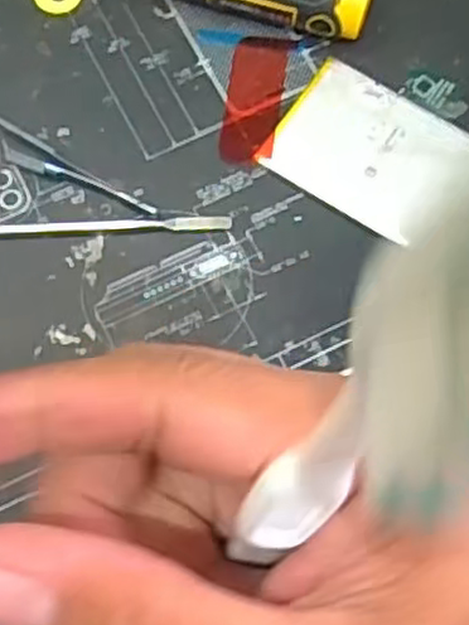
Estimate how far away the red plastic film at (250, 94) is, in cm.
37.0
